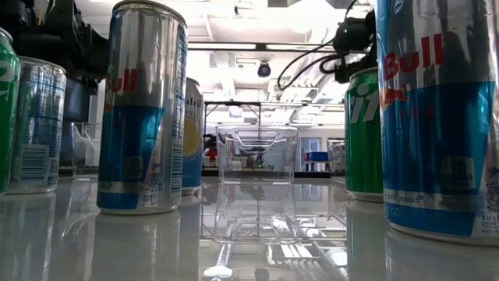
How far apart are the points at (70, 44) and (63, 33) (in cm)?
2.0
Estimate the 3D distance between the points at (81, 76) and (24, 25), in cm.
10.2
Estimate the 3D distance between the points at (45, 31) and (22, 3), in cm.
5.4
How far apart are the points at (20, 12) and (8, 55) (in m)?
0.076
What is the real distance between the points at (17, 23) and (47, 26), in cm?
5.6
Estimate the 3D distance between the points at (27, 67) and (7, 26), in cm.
6.8
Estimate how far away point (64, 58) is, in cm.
38.2
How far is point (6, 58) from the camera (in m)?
0.364
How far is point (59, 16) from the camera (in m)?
0.329
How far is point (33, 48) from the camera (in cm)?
37.1
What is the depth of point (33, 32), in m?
0.378
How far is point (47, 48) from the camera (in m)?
0.376
